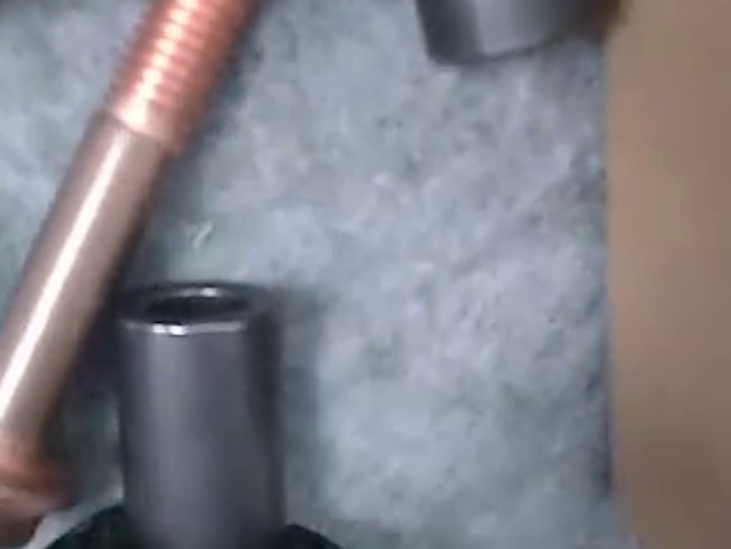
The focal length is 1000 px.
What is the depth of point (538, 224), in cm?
11.5
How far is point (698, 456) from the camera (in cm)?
10.0
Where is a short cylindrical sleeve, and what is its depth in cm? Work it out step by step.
Position in the image: (197, 425)
Edge pixels: (121, 456), (281, 450)
Span in pixels = sqrt((281 - 121)**2 + (456 - 450)**2) = 160 px
True span ~ 1.8 cm
Distance from the camera = focal length * true span / span in pixels = 1000 * 1.8 / 160 = 11.2 cm
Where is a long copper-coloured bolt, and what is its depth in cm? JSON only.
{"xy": [108, 233], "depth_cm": 10.3}
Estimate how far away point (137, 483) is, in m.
0.110
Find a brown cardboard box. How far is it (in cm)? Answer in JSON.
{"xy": [718, 257], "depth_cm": 8.8}
